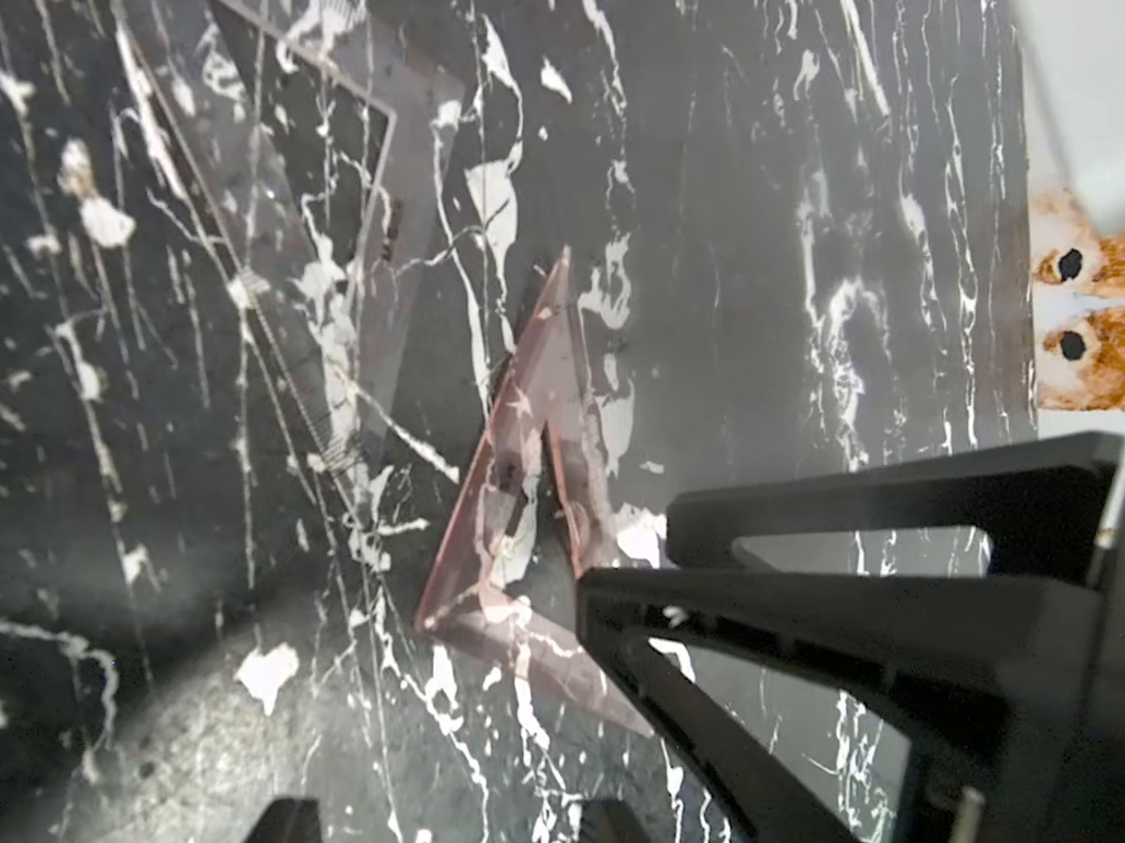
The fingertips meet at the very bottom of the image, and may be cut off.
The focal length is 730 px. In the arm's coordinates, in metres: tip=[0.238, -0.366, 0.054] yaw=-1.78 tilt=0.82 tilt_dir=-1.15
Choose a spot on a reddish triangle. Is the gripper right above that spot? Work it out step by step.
Reddish triangle: at (547, 419)
Spot straight below the gripper: (288, 727)
Error right in the picture ≈ 0.066 m
Error up in the picture ≈ 0.051 m
Picture right, in the arm's axes = (cos(yaw), sin(yaw)) = (cos(-1.78), sin(-1.78)) = (-0.208, -0.978)
Picture up, in the arm's axes = (-sin(yaw), cos(yaw)) = (0.978, -0.208)
Move = error right × picture right + error up × picture up = 0.066 × (-0.208, -0.978) + 0.051 × (0.978, -0.208) = (0.036, -0.075) m
Target = tip + move = (0.238, -0.366) + (0.036, -0.075) = (0.274, -0.441) m
Distance to move = √(0.036² + (-0.075)²) = 0.083 m
Lined up (within 0.02 m)? 0.083 ≥ 0.02, so no
